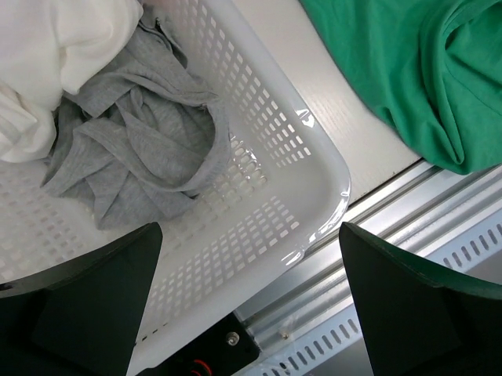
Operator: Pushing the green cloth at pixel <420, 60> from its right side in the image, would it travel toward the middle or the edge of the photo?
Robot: the middle
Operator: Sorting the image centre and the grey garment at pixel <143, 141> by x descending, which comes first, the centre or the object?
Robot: the centre
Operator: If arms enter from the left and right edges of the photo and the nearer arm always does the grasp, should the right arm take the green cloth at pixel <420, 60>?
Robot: yes
